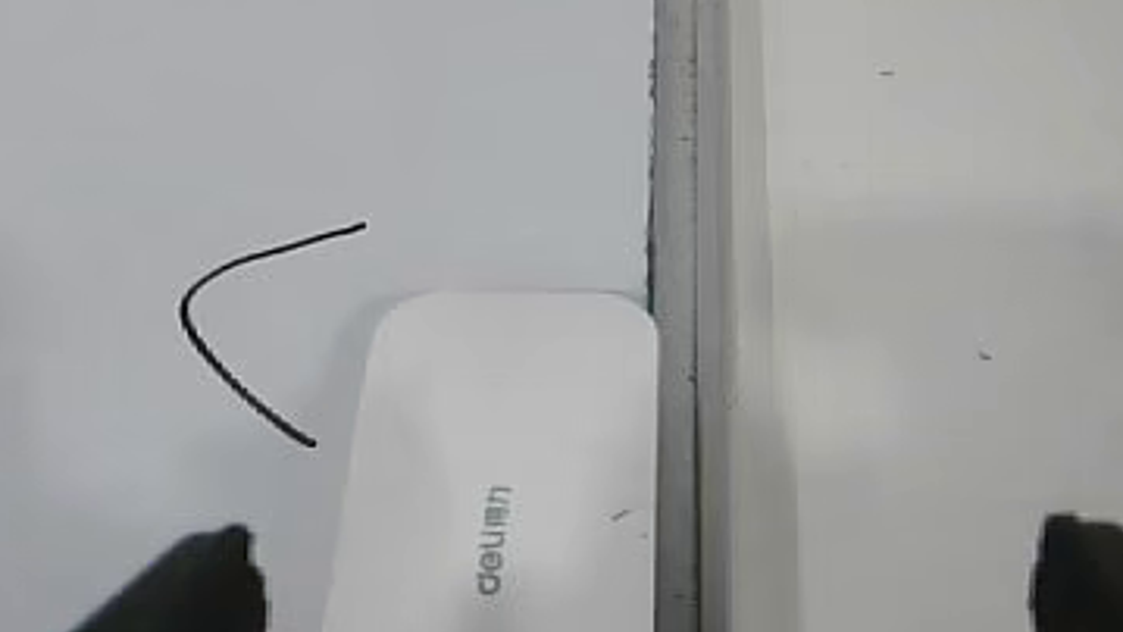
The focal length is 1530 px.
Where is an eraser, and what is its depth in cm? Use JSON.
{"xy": [483, 608], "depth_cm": 27.8}
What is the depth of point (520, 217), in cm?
37.1
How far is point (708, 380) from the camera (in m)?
0.34
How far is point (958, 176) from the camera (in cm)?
38.9
